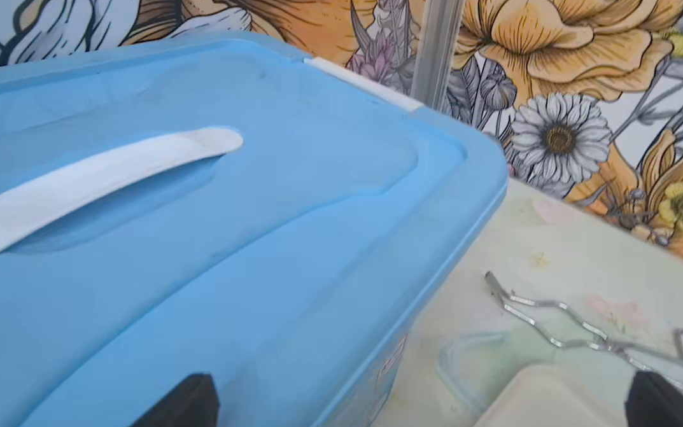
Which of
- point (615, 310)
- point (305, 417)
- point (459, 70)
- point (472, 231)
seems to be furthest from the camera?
point (459, 70)

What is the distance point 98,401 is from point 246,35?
0.26 m

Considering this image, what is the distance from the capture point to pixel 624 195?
0.49m

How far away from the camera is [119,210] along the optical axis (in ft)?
0.59

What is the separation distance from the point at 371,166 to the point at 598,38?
15.87 inches

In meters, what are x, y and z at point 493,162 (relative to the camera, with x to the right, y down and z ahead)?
(0.083, -0.026, 0.221)

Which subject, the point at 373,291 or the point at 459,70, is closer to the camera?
the point at 373,291

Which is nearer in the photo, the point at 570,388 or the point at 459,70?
the point at 570,388

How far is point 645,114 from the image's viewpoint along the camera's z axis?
43.9cm

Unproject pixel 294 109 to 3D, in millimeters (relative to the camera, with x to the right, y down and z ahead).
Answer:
(-25, -58, 254)

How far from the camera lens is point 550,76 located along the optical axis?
494mm

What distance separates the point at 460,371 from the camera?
333 millimetres

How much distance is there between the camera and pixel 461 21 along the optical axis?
0.54m

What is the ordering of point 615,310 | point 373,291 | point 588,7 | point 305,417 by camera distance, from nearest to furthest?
point 305,417 → point 373,291 → point 615,310 → point 588,7

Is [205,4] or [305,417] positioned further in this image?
[205,4]

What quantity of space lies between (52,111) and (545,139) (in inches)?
19.95

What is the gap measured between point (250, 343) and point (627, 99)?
50.3 cm

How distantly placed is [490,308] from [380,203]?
236 millimetres

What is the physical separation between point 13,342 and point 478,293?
0.33m

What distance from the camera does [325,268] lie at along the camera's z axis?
6.41 inches

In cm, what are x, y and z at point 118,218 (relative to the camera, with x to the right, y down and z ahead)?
(-7.8, 0.0, 17.7)

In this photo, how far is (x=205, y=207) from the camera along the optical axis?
0.605 feet

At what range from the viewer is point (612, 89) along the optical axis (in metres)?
0.45
